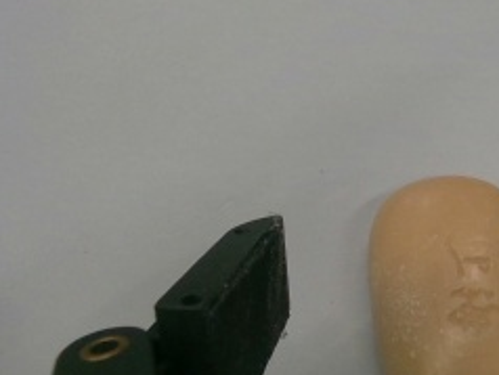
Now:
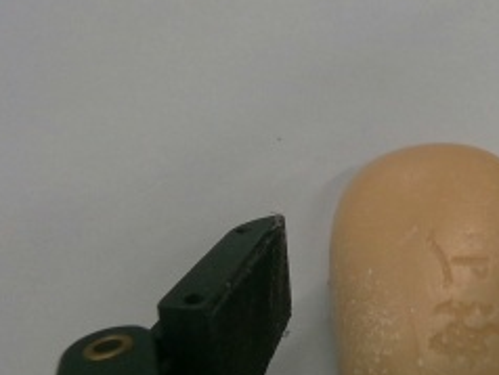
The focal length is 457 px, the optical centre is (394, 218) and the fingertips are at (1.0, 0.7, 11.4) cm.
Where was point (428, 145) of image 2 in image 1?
[442, 176]
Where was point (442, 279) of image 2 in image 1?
[456, 273]
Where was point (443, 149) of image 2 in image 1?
[454, 179]
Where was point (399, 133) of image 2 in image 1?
[416, 168]
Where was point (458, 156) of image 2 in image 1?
[465, 184]
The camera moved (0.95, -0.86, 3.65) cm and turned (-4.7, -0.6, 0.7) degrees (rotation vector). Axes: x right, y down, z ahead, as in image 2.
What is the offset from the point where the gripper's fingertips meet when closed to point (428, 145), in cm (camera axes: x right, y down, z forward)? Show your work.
Match in image 1: (442, 176)
Lens distortion: small
Without the rotation = (442, 176) rotated by (4.7, 0.6, -0.7) degrees = (447, 137)
Parallax in x = 447 - 428 = 19 px
Pixels from centre = 447 - 394 = 53 px
Depth = (focal length * move right - pixels from centre * move ahead) / parallax = (457 * 0.95 - 53 * 3.65) / 19 = (434.15 - 193.45) / 19 = 240.7 / 19 = 12.7 cm
Right of the camera = (x - centre x) * depth / focal length = (428 - 394) * 12.7 / 457 = 0.9 cm
Down from the camera = (y - centre y) * depth / focal length = (145 - 218) * 12.7 / 457 = -2.0 cm
Offset = (right, down, depth) - fingertips = (0.9, -2.0, 12.7) - (1.0, 0.7, 11.4) = (-0.1, -2.7, 1.3) cm
Is that point where the fingertips would close? no
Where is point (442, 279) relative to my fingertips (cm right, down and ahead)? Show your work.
Match in image 1: (456, 273)
Lens distortion: small
Without the rotation = (456, 273) rotated by (4.7, 0.6, -0.7) degrees = (461, 235)
Parallax in y = 235 - 279 = -44 px
Pixels from centre = 235 - 218 = 17 px
Depth = (focal length * move down - pixels from centre * move ahead) / parallax = (457 * (-0.86) - 17 * 3.65) / (-44) = (-393.02 - 62.05) / (-44) = -455.07 / (-44) = 10.3 cm
Right of the camera = (x - centre x) * depth / focal length = (442 - 394) * 10.3 / 457 = 1.1 cm
Down from the camera = (y - centre y) * depth / focal length = (279 - 218) * 10.3 / 457 = 1.4 cm
Offset = (right, down, depth) - fingertips = (1.1, 1.4, 10.3) - (1.0, 0.7, 11.4) = (0.1, 0.7, -1.1) cm
Is that point where the fingertips would close? yes
